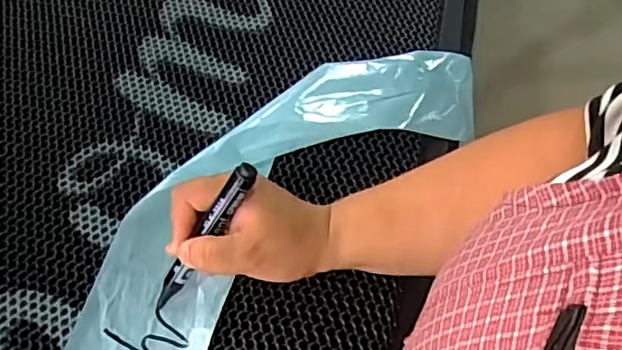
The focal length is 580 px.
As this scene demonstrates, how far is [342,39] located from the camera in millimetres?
611

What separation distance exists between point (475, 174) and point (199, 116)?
267 mm

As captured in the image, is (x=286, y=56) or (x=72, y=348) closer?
(x=72, y=348)

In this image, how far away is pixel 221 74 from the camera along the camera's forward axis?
1.907 ft

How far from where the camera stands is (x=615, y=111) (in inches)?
13.85

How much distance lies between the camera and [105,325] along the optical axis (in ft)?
1.41

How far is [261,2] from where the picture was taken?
2.121ft

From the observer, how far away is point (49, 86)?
56.6 cm

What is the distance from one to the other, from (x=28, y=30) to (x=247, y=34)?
23.0 centimetres

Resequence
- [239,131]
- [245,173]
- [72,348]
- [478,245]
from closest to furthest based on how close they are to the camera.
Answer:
[478,245]
[245,173]
[72,348]
[239,131]

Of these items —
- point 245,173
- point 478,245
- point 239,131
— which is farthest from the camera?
point 239,131

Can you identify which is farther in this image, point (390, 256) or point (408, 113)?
point (408, 113)

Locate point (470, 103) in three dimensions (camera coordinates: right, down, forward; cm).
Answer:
(16.1, -7.2, 59.3)

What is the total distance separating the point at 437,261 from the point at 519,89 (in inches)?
72.25

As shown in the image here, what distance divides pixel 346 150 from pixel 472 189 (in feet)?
0.50

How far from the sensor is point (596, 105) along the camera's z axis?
39.6 cm

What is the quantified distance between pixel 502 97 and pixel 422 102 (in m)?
1.66

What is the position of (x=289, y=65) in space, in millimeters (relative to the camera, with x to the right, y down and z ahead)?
(-21, -110, 589)

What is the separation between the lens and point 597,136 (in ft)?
1.16

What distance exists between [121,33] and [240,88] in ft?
0.50

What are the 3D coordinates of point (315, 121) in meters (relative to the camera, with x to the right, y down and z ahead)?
(0.004, -0.047, 0.507)

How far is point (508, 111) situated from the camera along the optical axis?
208.5 centimetres

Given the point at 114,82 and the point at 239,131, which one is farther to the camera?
the point at 114,82
